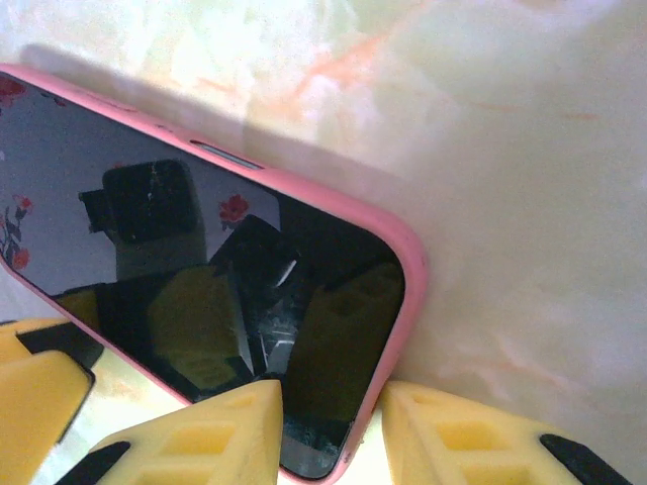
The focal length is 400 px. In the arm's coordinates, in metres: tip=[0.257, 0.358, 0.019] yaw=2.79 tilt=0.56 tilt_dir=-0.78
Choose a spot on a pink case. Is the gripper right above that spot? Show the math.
Pink case: pixel (338, 204)
Where the gripper would land: (333, 397)
Error right in the picture ≈ 0.003 m
Error up in the picture ≈ 0.046 m
Picture right, in the arm's axes = (cos(yaw), sin(yaw)) = (cos(2.79), sin(2.79)) = (-0.939, 0.344)
Picture up, in the arm's axes = (-sin(yaw), cos(yaw)) = (-0.344, -0.939)
Move = error right * picture right + error up * picture up = 0.003 * (-0.939, 0.344) + 0.046 * (-0.344, -0.939) = (-0.019, -0.042) m
Goal = tip + move = (0.257, 0.358) + (-0.019, -0.042) = (0.238, 0.316) m
Length of the move = sqrt((-0.019)^2 + (-0.042)^2) = 0.046 m
Lined up (within 0.02 m)? 0.046 >= 0.02, so no
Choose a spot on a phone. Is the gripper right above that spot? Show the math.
Phone: pixel (220, 270)
Where the gripper would land: (333, 397)
Error right in the picture ≈ -0.028 m
Error up in the picture ≈ 0.029 m
Picture right, in the arm's axes = (cos(yaw), sin(yaw)) = (cos(2.79), sin(2.79)) = (-0.939, 0.344)
Picture up, in the arm's axes = (-sin(yaw), cos(yaw)) = (-0.344, -0.939)
Move = error right * picture right + error up * picture up = -0.028 * (-0.939, 0.344) + 0.029 * (-0.344, -0.939) = (0.016, -0.037) m
Goal = tip + move = (0.257, 0.358) + (0.016, -0.037) = (0.273, 0.321) m
Length of the move = sqrt(0.016^2 + (-0.037)^2) = 0.040 m
Lined up (within 0.02 m)? 0.040 >= 0.02, so no
